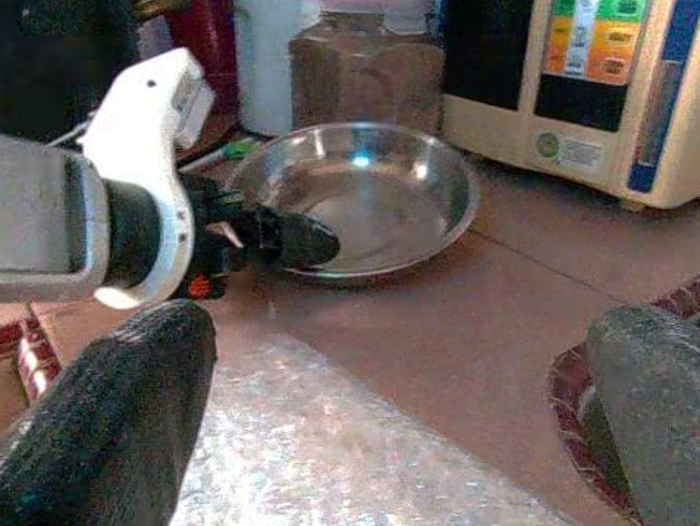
**Question:** Determine the additional camera distance of the bowl seen at <361, 200> over the spot at pixel <253, 498>. I need it in millimetres. No need to be exact.
**Answer:** Roughly 233 millimeters.

**Question:** Out of the spot at pixel <106, 519> and the spot at pixel <99, 35>, which is closer in?
**Answer:** The spot at pixel <106, 519> sits closer.

**Question:** Which has more distance from the camera: the spot at pixel <464, 322> or the spot at pixel <279, 184>?
**Answer:** The spot at pixel <279, 184> sits farther back.

**Question:** Given the spot at pixel <411, 503> and the spot at pixel <690, 62>, return the one farther from the camera.
**Answer:** The spot at pixel <690, 62> is deeper.

**Question:** How far is the spot at pixel <253, 498> away from the bowl seen at <361, 200>? I need it in millimetres. No need to be exact.
**Answer:** Roughly 267 millimeters.

**Question:** Give the 3D distance separating the spot at pixel <99, 35> and the spot at pixel <106, 519>. I need it in millimetres. No need to be exact.
**Answer:** They're about 420 millimeters apart.

